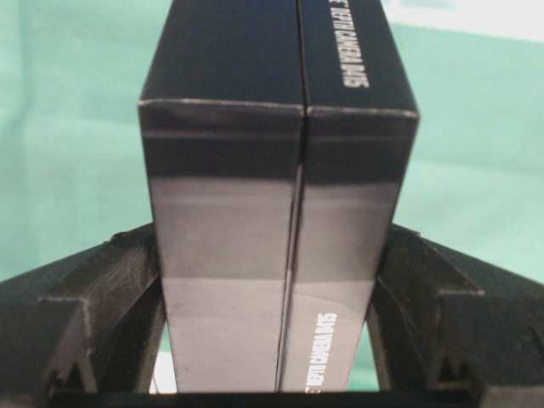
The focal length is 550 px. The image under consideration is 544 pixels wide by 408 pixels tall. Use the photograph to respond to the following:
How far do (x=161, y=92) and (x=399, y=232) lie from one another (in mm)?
68

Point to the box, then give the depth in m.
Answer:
(277,205), 0.114 m

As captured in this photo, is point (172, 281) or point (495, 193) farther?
point (495, 193)

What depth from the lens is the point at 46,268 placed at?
110mm

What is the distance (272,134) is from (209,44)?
0.079 ft

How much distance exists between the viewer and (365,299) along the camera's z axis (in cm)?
13.3

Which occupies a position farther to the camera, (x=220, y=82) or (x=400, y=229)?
(x=400, y=229)

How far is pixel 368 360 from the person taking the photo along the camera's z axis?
0.51 meters

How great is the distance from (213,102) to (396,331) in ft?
0.23

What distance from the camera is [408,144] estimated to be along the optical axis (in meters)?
0.10

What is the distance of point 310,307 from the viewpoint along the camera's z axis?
13.5 cm

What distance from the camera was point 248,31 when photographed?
0.11m

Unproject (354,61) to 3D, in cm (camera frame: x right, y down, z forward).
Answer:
(1.7, -2.9, 10.8)

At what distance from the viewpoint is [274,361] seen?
0.482 ft

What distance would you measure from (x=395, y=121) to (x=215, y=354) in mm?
80

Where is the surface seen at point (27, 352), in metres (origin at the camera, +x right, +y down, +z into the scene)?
(-0.035, 0.020, 0.080)

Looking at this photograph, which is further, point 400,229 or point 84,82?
point 84,82

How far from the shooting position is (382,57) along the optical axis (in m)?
0.11
